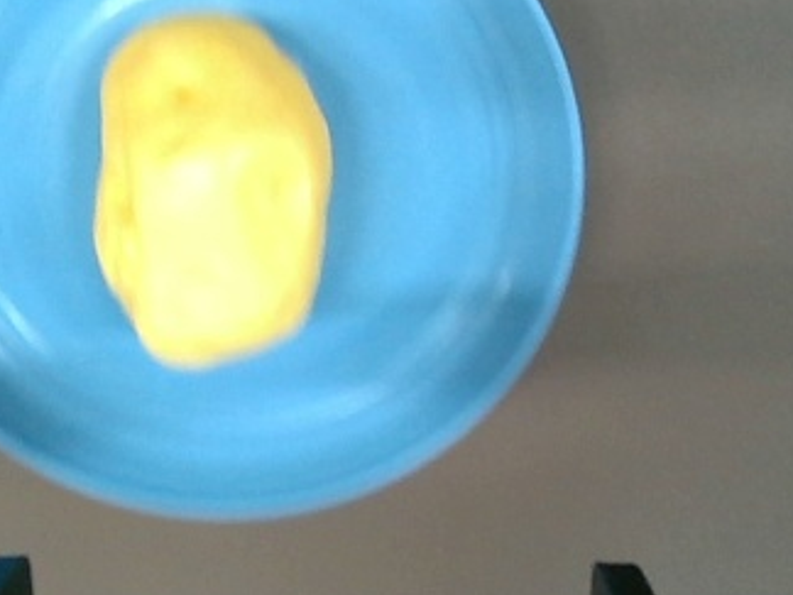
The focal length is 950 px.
Q: If the robot grabbed at the view's centre and missed the yellow potato, which way should the next attempt move, left or right?
1: left 2: right
A: 1
Q: Swinging the camera left or right: which one points it more away from the yellow potato?
1: left 2: right
A: 2
